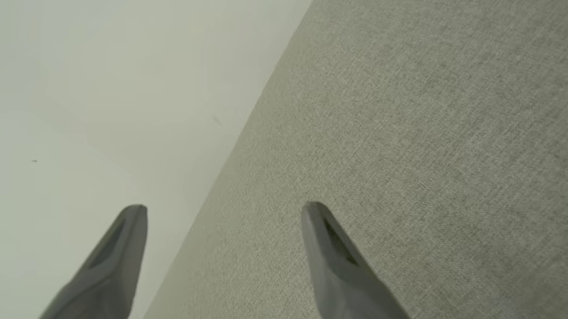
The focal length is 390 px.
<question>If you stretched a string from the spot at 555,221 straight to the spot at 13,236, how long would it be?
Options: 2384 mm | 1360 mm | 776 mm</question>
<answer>776 mm</answer>
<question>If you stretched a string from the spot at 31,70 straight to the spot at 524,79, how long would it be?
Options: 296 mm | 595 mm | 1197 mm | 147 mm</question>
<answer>595 mm</answer>
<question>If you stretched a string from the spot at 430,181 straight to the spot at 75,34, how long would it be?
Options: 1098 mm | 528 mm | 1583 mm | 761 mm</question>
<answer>528 mm</answer>
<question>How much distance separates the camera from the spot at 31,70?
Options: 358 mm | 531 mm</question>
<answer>531 mm</answer>
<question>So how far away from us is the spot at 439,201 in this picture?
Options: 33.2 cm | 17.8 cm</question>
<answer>17.8 cm</answer>
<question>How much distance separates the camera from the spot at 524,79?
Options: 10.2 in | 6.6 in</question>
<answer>6.6 in</answer>
